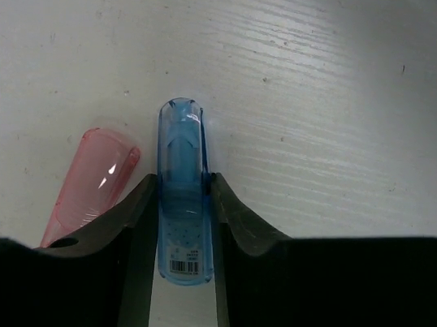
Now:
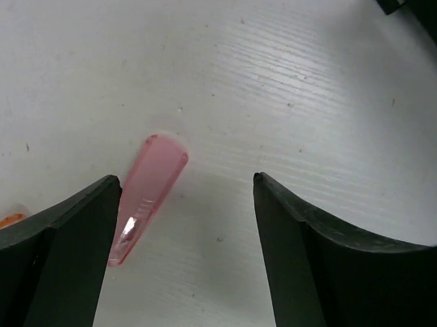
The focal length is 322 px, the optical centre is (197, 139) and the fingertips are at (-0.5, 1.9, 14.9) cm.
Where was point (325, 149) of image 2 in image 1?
[314, 136]
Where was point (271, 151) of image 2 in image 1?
[245, 141]
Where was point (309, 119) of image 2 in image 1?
[293, 98]
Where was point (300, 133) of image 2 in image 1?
[280, 116]
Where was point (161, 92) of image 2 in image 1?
[101, 73]
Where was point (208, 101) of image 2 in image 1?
[161, 80]
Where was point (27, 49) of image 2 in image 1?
out of view
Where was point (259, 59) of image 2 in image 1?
[224, 22]
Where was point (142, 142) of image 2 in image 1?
[81, 138]
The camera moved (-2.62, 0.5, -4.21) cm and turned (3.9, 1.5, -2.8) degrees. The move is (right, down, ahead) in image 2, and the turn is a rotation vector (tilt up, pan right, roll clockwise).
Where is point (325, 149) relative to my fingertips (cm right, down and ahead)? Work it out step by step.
In image 1: (314, 136)
Lens distortion: small
Without the rotation = (314, 136) rotated by (-3.9, -1.5, 2.8) degrees = (304, 163)
Shift in x = 304 − 325 = -21 px
Pixels from centre = 304 − 197 = 107 px
Depth = (focal length × move right − pixels from centre × move ahead) / shift = (322 × (-2.62) − 107 × (-4.21)) / (-21) = (-843.64 − (-450.47)) / (-21) = -393.17 / (-21) = 18.7 cm
Right of the camera = (x − centre x) × depth / focal length = (325 − 197) × 18.7 / 322 = 7.4 cm
Down from the camera = (y − centre y) × depth / focal length = (149 − 139) × 18.7 / 322 = 0.6 cm
Offset = (right, down, depth) − fingertips = (7.4, 0.6, 18.7) − (-0.5, 1.9, 14.9) = (7.9, -1.3, 3.8) cm
Is that point where the fingertips would close? no
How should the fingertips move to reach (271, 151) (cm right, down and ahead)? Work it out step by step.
In image 1: (245, 141)
Lens distortion: small
Without the rotation = (245, 141) rotated by (-3.9, -1.5, 2.8) degrees = (236, 165)
Shift in x = 236 − 271 = -35 px
Pixels from centre = 236 − 197 = 39 px
Depth = (focal length × move right − pixels from centre × move ahead) / shift = (322 × (-2.62) − 39 × (-4.21)) / (-35) = (-843.64 − (-164.19)) / (-35) = -679.45 / (-35) = 19.4 cm
Right of the camera = (x − centre x) × depth / focal length = (271 − 197) × 19.4 / 322 = 4.5 cm
Down from the camera = (y − centre y) × depth / focal length = (151 − 139) × 19.4 / 322 = 0.7 cm
Offset = (right, down, depth) − fingertips = (4.5, 0.7, 19.4) − (-0.5, 1.9, 14.9) = (5.0, -1.2, 4.5) cm
Is that point where the fingertips would close? no
